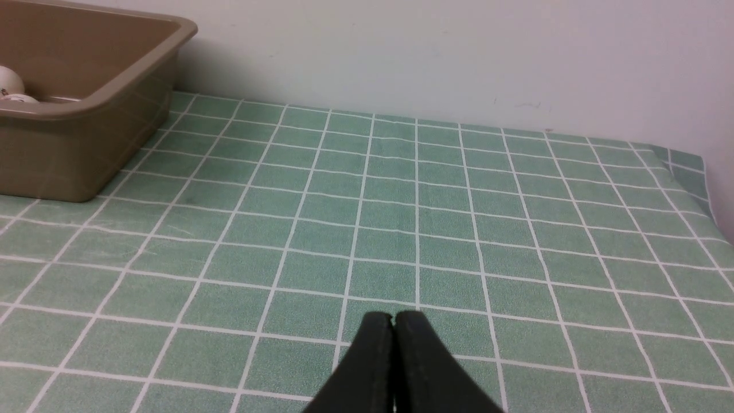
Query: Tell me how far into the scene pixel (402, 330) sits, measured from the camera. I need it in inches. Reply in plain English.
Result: Pixel (402, 330) sits 4.1 inches from the camera.
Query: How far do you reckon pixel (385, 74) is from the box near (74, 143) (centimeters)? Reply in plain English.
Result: Pixel (385, 74) and the box near (74, 143) sit about 31.4 centimeters from each other.
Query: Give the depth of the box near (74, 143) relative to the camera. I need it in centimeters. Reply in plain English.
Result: Seen from the camera, the box near (74, 143) lies at a depth of 35.3 centimeters.
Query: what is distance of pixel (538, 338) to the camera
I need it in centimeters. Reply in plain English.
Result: The distance between the lens and pixel (538, 338) is 33.1 centimeters.
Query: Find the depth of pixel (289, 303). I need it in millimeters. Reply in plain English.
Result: Pixel (289, 303) lies at roughly 332 millimeters from the camera.
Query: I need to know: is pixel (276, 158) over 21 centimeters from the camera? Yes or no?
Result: Yes
